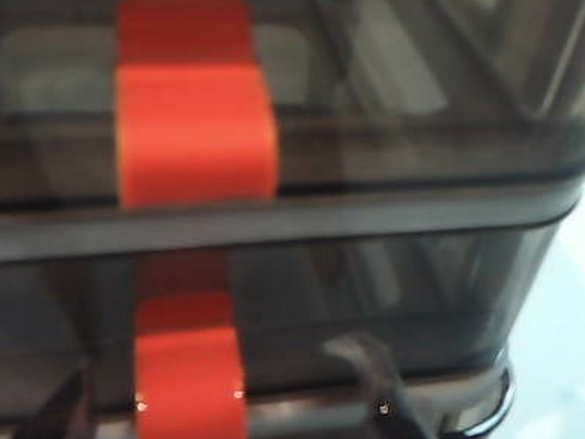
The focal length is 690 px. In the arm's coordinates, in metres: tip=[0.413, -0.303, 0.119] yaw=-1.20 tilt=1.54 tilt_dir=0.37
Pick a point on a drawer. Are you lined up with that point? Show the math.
Drawer: at (193, 370)
Spot straight below the gripper: (230, 396)
Offset right in the picture ≈ -0.006 m
Offset up in the picture ≈ 0.006 m
Picture right, in the arm's axes = (cos(yaw), sin(yaw)) = (cos(-1.20), sin(-1.20)) = (0.362, -0.932)
Picture up, in the arm's axes = (-sin(yaw), cos(yaw)) = (0.932, 0.362)
Move = offset right · picture right + offset up · picture up = -0.006 · (0.362, -0.932) + 0.006 · (0.932, 0.362) = (0.003, 0.008) m
Target = tip + move = (0.413, -0.303) + (0.003, 0.008) = (0.416, -0.295) m
Distance to move = √(0.003² + 0.008²) = 0.009 m
Lined up (within 0.02 m)? 0.009 < 0.02, so yes
